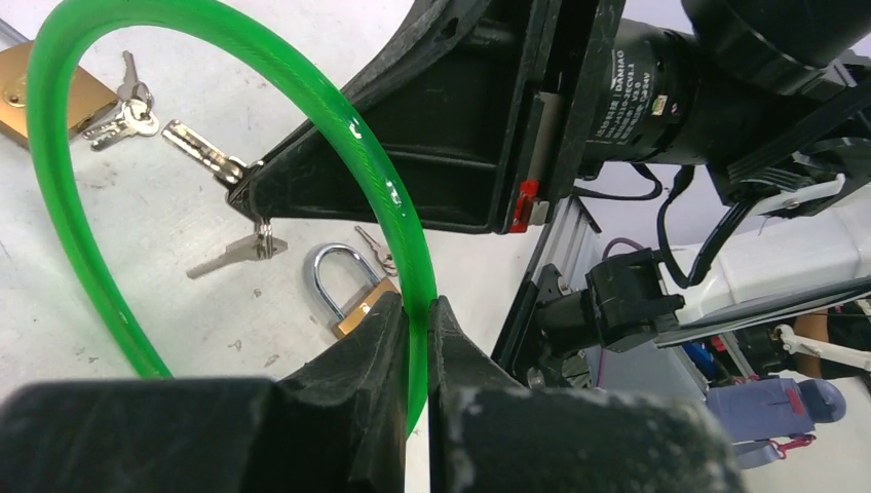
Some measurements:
Q: Would a rightward sideways sweep of the gripper, in the camera's view, be the direction that could clip the brass padlock at column 91, row 97?
A) no B) yes
A: A)
Q: If the gripper shifted slightly right, as seen from its camera, would its distance to the thin key at column 131, row 77 become smaller or larger?
A) smaller B) larger
A: B)
Q: Would you agree or disagree with calling it a mistake to say the thin key at column 131, row 77 is right of the gripper from the camera's view?
A) agree B) disagree
A: A)
